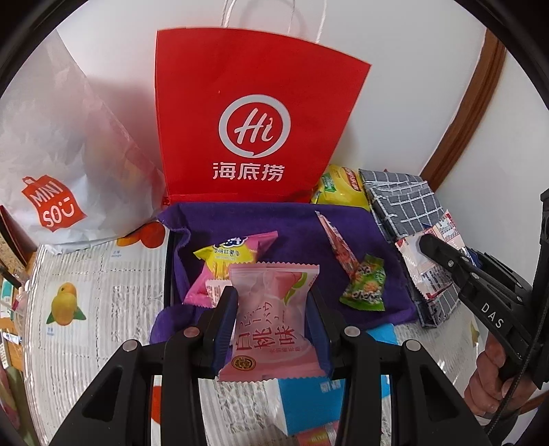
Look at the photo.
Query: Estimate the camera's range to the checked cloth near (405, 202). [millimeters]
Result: About 405 millimeters.
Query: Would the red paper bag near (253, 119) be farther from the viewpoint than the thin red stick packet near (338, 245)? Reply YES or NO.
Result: NO
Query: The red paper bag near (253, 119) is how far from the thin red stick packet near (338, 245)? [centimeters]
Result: That's roughly 21.6 centimeters.
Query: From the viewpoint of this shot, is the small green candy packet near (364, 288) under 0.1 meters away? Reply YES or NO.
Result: NO
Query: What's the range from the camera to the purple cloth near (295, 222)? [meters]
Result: 0.338 meters from the camera.
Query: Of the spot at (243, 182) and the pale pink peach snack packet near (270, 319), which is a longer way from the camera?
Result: The spot at (243, 182) is more distant.
